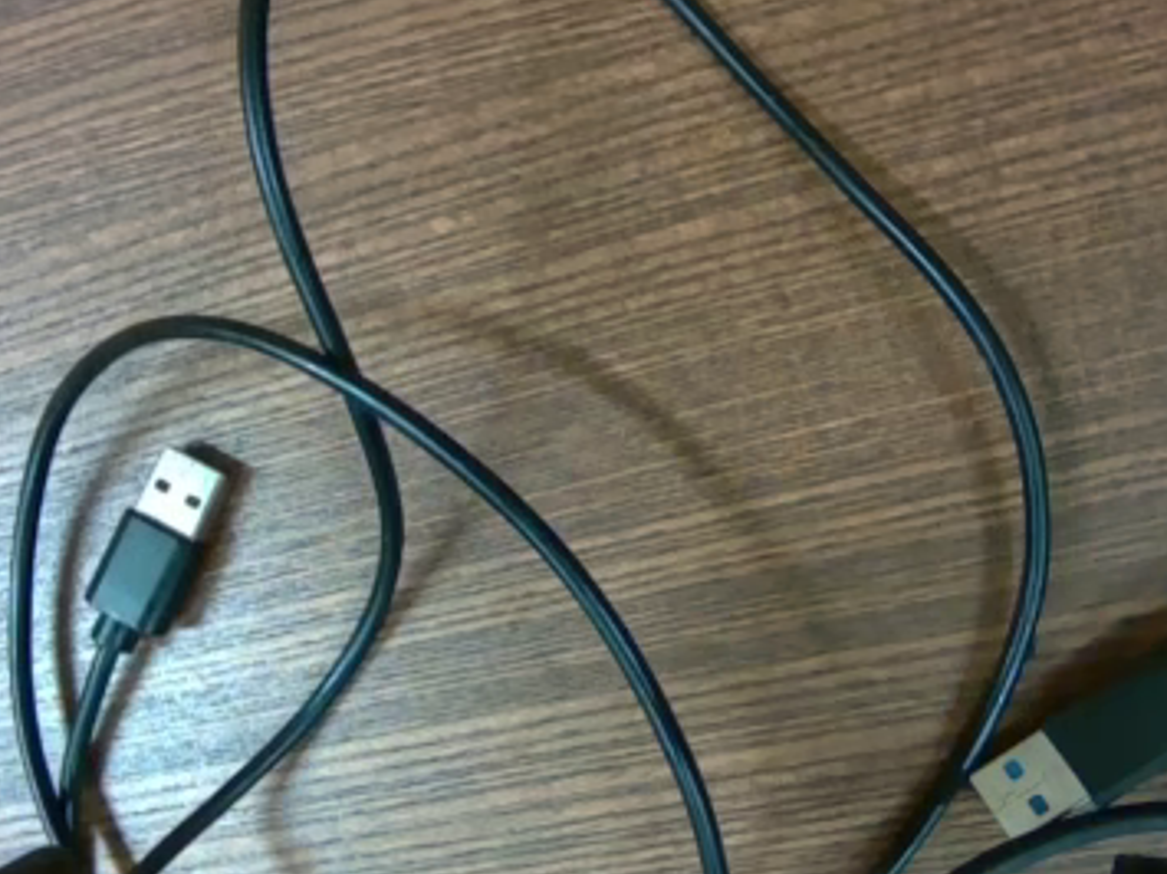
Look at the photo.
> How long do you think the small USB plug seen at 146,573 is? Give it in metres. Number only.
0.032
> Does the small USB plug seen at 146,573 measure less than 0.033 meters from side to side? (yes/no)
Yes.
